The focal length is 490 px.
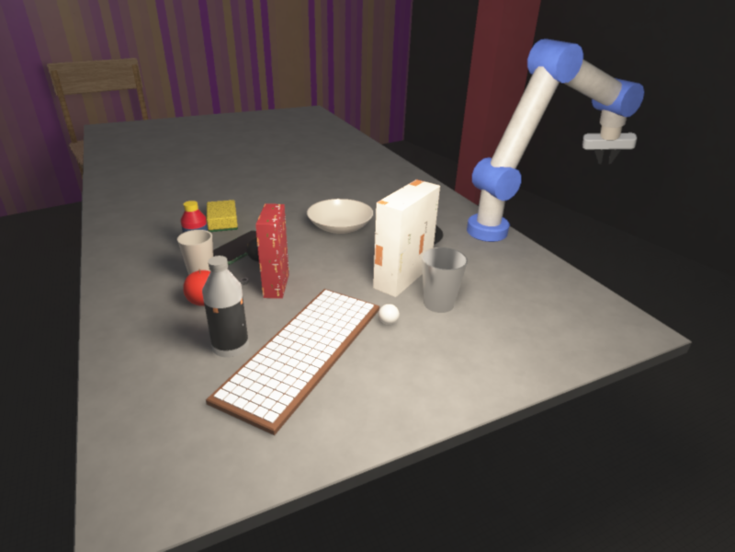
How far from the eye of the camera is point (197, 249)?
1004mm

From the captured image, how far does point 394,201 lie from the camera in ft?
3.186

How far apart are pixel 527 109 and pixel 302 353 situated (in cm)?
77.0

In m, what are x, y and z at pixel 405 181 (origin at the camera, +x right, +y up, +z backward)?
(0.124, 0.307, -1.608)

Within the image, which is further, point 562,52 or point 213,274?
point 562,52

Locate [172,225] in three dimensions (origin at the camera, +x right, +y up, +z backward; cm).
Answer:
(-51.3, 13.2, -129.6)

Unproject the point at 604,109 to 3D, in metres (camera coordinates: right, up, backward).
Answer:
(0.620, 0.433, -1.286)

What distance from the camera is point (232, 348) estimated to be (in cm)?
86.2

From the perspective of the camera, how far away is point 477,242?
4.142 feet

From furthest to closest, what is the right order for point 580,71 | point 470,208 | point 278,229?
point 470,208, point 580,71, point 278,229

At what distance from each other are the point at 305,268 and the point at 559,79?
0.714 meters

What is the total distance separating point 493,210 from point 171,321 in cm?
79.5

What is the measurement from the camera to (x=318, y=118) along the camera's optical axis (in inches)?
88.53

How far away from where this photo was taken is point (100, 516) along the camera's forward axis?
0.615m

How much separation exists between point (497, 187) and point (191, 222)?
71.9 cm

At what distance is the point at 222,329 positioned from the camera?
0.837 m

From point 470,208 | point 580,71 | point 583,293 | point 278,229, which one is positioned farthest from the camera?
point 470,208

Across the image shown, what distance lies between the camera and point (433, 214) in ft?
3.497

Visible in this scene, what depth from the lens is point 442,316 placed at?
3.249ft

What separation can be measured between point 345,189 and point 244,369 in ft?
2.761

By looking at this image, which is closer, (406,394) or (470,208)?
(406,394)

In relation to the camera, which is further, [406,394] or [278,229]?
[278,229]

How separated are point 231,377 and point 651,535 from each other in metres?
1.258
